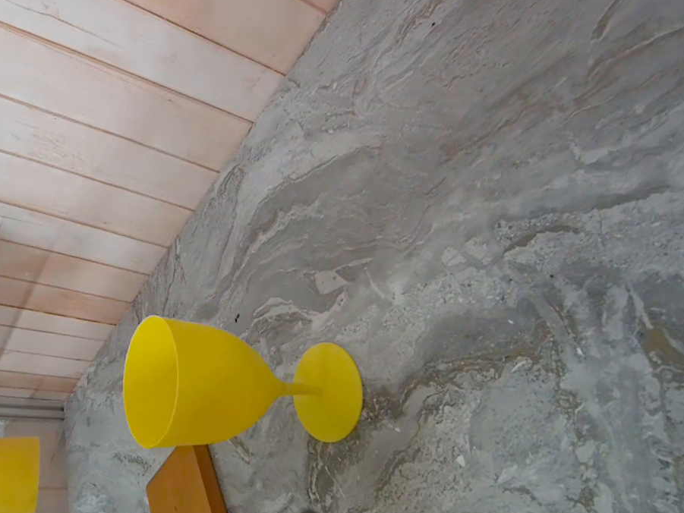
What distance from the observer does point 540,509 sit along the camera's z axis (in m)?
0.34

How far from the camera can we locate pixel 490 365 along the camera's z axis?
1.202ft

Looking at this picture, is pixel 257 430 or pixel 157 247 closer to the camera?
pixel 257 430

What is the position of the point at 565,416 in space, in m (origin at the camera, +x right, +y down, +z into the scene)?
(0.112, 0.082, 0.337)

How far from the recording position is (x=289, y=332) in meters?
0.49

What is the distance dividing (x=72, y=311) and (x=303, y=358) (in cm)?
48.7

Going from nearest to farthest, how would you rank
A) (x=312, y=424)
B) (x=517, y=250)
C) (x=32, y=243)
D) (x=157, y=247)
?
(x=517, y=250) < (x=312, y=424) < (x=32, y=243) < (x=157, y=247)

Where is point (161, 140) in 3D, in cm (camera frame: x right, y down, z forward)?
(-21.6, -13.3, 58.8)

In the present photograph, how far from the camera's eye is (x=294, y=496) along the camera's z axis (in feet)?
1.50

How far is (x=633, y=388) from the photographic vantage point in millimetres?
320

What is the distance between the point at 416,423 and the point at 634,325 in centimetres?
13.8

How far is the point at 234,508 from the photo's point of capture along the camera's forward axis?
510mm

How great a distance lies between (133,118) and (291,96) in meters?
0.18

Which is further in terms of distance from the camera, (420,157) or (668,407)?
(420,157)

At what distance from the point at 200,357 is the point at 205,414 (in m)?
0.04

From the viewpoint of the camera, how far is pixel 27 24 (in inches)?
16.87

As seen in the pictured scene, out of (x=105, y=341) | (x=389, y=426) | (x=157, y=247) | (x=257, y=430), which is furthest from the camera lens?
(x=105, y=341)

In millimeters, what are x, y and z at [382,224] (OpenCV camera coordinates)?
(26, -24, 442)

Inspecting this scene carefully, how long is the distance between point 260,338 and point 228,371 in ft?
0.60

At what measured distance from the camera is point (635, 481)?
31.2cm

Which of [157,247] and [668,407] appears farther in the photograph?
[157,247]

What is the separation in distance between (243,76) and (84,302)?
1.420ft

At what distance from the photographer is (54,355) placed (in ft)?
2.68
